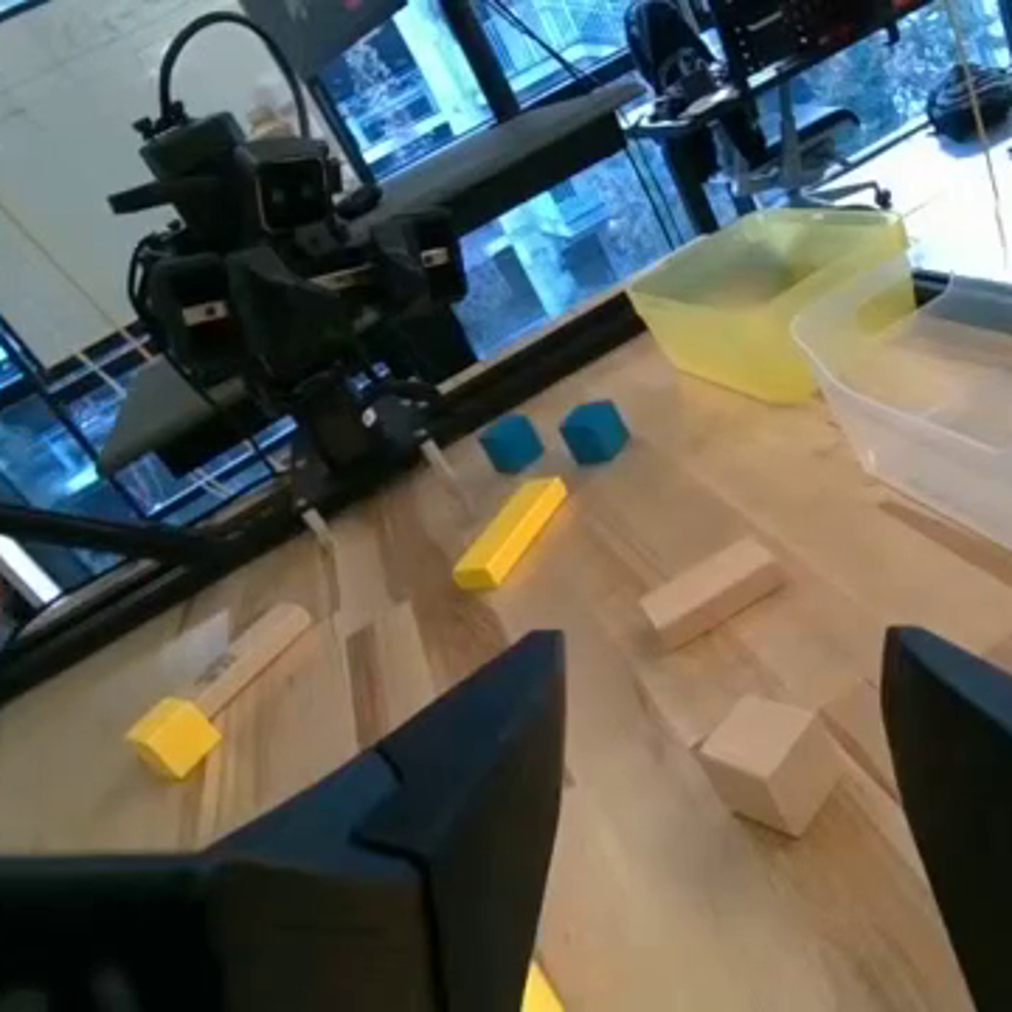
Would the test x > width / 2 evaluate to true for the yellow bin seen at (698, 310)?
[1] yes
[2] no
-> [1]
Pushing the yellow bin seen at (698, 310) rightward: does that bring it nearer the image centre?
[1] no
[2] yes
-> [1]
